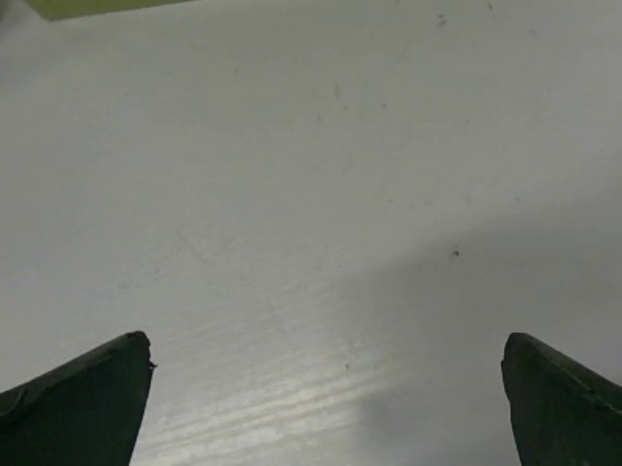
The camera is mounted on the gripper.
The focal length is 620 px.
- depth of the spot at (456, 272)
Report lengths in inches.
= 8.7
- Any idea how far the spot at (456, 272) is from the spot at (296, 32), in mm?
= 133
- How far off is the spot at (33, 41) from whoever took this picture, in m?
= 0.340
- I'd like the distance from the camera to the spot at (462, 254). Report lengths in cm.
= 22.3
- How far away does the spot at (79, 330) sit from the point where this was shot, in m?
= 0.272
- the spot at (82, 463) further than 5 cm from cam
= Yes
